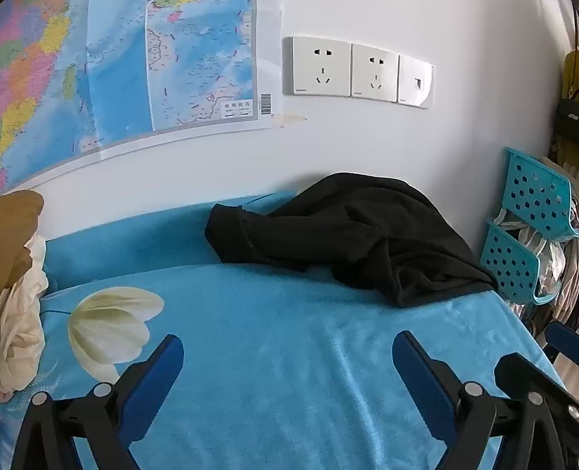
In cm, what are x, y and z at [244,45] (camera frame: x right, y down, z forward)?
(-5.1, -22.9, 24.8)

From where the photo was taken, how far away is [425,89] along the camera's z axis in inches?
13.30

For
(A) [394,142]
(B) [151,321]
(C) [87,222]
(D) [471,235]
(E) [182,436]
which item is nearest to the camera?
(E) [182,436]

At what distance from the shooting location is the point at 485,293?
26.9 cm

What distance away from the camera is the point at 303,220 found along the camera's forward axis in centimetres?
28.7

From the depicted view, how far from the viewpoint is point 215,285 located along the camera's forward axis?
0.276 metres

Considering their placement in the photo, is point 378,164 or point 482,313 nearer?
point 482,313

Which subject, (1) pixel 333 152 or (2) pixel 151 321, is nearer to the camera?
(2) pixel 151 321

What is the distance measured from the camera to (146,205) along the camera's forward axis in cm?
33.3

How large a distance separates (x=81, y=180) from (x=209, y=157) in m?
0.191

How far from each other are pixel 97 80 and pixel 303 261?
33.7cm

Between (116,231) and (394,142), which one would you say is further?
(394,142)

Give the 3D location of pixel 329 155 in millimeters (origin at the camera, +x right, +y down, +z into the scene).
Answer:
(59, -120, 375)

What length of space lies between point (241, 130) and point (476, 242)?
28.34 inches

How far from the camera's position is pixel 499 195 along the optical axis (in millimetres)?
560

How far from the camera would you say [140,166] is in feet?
0.986

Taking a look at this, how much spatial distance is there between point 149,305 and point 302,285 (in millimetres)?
175

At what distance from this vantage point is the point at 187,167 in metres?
0.324

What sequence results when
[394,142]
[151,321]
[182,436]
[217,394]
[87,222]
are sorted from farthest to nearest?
[394,142], [87,222], [151,321], [217,394], [182,436]

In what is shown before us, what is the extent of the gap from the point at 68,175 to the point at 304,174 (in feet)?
1.150

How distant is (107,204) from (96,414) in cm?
35.1

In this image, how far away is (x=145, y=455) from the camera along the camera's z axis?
0.395ft

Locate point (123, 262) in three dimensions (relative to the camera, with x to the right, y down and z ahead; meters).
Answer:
(-0.249, 0.036, 0.334)
